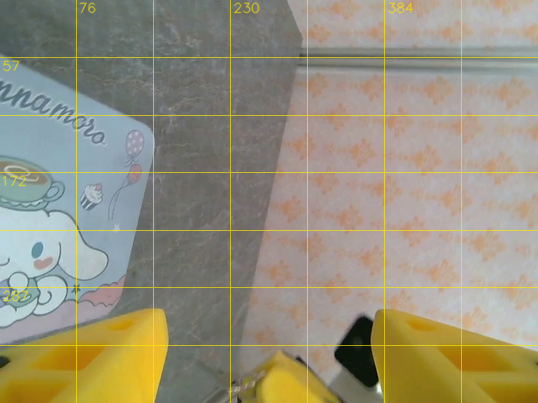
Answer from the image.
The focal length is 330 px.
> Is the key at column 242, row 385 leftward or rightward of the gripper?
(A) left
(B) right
(A)
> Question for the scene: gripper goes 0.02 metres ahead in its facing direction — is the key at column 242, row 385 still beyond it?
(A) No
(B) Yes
(B)
